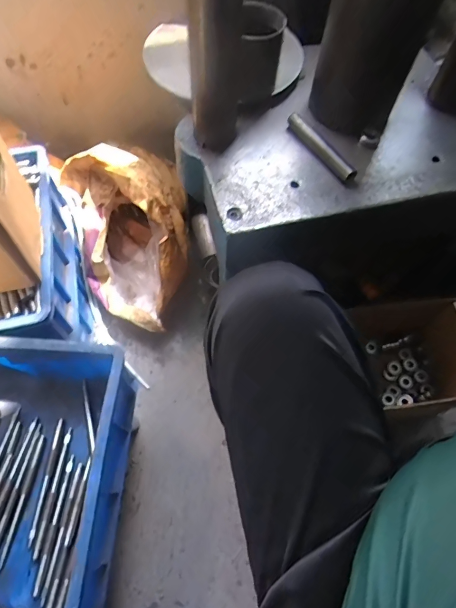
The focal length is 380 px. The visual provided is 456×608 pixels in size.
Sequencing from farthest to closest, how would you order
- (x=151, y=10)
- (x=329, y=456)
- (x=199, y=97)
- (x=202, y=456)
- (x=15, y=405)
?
1. (x=151, y=10)
2. (x=202, y=456)
3. (x=15, y=405)
4. (x=199, y=97)
5. (x=329, y=456)

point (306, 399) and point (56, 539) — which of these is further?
point (56, 539)

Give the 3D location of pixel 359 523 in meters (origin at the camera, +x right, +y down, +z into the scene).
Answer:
(0.124, 0.205, 0.355)

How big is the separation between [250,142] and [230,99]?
72mm

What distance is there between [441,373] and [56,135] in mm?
1163

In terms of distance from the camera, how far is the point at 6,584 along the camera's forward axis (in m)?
0.55

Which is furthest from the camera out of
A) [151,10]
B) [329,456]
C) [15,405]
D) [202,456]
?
[151,10]

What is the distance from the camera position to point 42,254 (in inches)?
25.64

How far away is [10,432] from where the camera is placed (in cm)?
64.2

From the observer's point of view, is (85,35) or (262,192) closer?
(262,192)

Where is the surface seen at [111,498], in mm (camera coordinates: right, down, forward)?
(-178, 298, 579)

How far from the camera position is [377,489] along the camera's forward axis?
0.38m

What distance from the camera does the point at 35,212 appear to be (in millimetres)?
666

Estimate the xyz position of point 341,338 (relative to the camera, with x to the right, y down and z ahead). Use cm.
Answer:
(12.1, 3.7, 40.3)

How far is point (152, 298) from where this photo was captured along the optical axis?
2.851ft

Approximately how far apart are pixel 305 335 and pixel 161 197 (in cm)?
48.9

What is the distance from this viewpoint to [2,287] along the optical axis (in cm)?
59.9

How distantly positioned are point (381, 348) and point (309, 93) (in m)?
0.54

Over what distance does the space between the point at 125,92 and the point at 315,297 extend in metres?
0.90

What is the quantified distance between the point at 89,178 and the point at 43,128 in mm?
366

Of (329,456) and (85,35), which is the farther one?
(85,35)

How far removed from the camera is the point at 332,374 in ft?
1.24

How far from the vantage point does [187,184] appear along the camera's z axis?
0.61m
